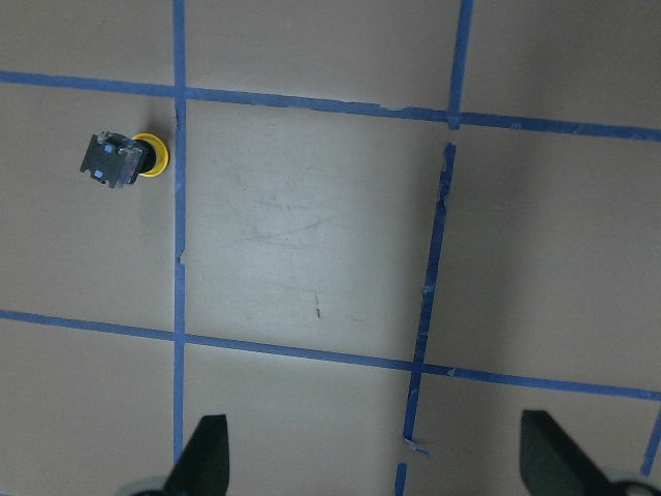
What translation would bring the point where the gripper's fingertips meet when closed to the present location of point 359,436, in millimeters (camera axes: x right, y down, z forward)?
(15, 137, 338)

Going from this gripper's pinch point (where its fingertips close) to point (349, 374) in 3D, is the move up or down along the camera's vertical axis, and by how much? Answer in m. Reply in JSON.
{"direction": "down", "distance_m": 0.068}

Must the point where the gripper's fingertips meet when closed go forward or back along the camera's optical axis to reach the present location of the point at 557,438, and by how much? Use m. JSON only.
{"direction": "back", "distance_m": 0.036}

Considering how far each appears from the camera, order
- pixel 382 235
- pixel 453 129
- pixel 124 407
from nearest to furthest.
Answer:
pixel 453 129 → pixel 382 235 → pixel 124 407

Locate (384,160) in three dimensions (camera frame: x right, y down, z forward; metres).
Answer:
(0.045, -0.079, 0.424)

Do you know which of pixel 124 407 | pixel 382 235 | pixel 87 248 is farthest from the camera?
pixel 124 407

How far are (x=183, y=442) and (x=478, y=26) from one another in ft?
1.636

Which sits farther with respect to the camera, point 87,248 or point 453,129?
point 87,248

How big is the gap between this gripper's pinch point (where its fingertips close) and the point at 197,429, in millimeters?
57

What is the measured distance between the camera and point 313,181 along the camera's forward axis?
43.4cm

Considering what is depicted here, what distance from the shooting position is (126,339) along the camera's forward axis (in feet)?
1.615

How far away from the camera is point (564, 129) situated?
404 mm

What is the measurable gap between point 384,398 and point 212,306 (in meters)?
0.196

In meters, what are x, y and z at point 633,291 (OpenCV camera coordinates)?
(0.273, 0.038, 0.435)

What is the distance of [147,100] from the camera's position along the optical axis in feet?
1.404

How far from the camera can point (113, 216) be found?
18.06 inches

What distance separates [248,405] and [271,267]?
6.09 inches

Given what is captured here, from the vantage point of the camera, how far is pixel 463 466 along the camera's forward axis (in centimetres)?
49.8

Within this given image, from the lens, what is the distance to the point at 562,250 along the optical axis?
16.96 inches

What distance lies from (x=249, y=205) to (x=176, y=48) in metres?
0.148

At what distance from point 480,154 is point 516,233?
0.078 m

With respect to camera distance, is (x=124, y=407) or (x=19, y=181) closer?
(x=19, y=181)

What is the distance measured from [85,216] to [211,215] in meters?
0.125

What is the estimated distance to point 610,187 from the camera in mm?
413

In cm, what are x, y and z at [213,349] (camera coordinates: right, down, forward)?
(-12.2, 10.1, 48.7)

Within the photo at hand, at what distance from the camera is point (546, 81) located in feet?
1.298

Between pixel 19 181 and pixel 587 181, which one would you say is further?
pixel 19 181
